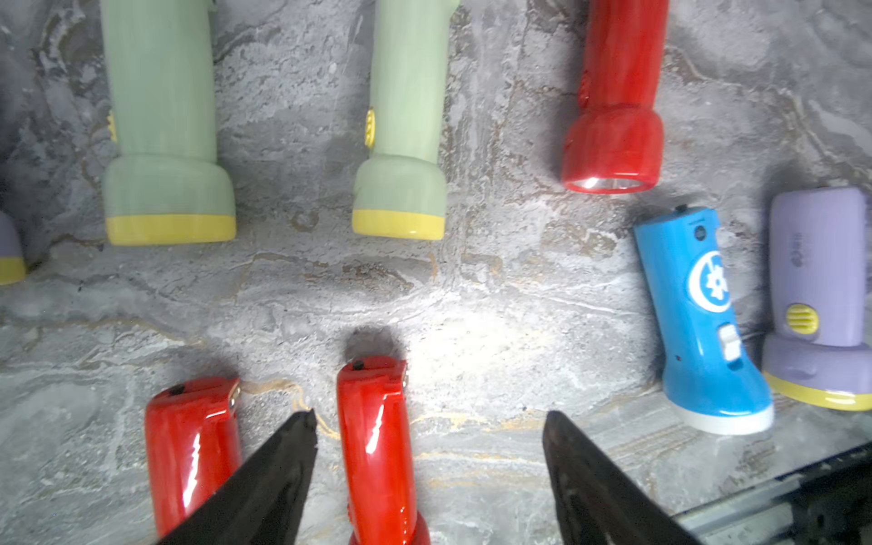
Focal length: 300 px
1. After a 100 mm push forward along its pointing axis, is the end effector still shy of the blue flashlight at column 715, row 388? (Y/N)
N.
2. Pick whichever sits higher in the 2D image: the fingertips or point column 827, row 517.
The fingertips.
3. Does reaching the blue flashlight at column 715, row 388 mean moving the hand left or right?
right
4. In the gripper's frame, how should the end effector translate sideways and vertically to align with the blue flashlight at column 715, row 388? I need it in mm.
157 to the right, 48 down
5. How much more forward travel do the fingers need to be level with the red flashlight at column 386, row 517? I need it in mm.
19
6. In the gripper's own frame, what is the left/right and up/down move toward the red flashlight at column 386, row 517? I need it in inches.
0.9 to the left, 3.5 down
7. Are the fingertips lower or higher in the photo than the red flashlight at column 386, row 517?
Higher.
